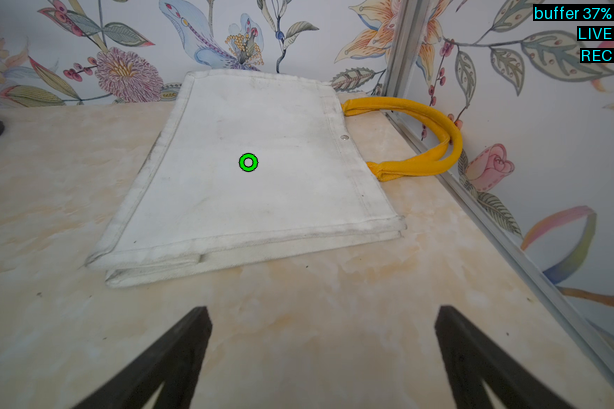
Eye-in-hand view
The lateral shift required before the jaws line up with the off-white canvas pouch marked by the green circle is 88mm to the left.
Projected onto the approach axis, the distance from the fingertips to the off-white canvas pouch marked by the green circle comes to 195mm.
